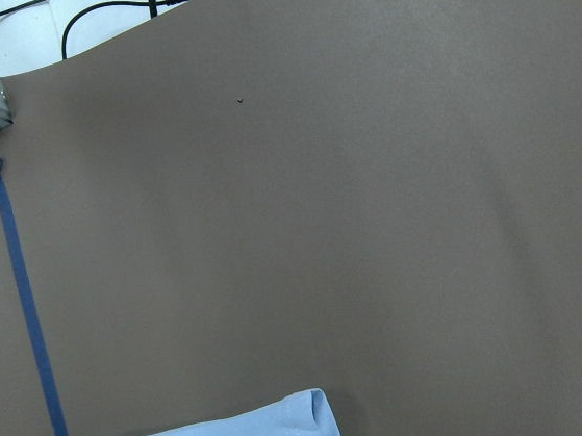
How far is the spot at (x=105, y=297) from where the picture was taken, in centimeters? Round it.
about 32 cm
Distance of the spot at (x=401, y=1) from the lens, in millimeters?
about 291 mm
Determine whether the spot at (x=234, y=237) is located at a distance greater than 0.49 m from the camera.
no
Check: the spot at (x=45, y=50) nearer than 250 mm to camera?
no
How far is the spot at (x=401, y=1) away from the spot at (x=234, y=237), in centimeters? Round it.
about 18 cm
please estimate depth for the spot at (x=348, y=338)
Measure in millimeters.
about 280 mm
